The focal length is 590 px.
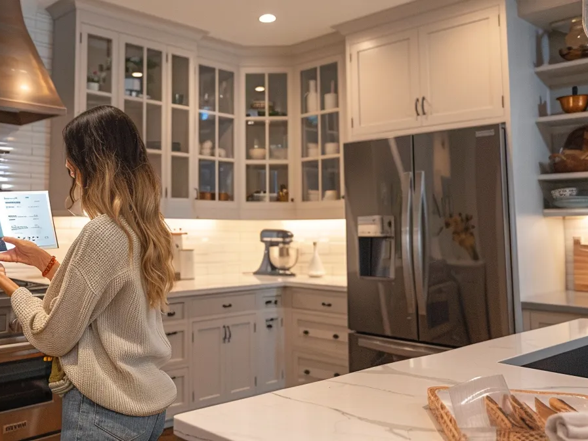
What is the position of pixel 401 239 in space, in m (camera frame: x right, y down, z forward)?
(0.57, 0.10, 3.41)

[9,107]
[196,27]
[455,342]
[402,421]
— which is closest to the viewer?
[402,421]

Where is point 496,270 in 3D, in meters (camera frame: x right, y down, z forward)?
(0.97, 0.25, 3.16)

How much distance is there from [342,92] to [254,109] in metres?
0.67

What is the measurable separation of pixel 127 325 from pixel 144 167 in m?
0.39

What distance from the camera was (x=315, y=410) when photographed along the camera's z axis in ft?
3.58

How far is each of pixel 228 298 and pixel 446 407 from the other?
106 inches

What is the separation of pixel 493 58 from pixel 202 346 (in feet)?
7.45

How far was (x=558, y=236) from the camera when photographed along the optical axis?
376 centimetres

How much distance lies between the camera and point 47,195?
7.85ft

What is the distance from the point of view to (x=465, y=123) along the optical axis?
11.5 feet

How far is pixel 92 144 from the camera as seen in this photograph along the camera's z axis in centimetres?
136

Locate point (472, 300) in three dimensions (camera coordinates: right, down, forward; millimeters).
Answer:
(878, 403, 3214)

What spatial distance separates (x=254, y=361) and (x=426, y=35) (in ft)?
7.36

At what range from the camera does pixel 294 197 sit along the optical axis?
4469 millimetres

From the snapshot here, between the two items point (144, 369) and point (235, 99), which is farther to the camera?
point (235, 99)

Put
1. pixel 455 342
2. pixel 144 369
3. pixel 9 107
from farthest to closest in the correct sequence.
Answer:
pixel 455 342, pixel 9 107, pixel 144 369

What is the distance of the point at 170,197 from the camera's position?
382 centimetres

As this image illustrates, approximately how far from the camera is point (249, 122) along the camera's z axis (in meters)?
4.48

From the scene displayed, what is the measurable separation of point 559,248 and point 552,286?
268 mm

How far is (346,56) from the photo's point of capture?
4020mm

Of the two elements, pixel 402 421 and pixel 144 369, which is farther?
pixel 144 369

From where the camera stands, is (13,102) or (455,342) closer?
(13,102)
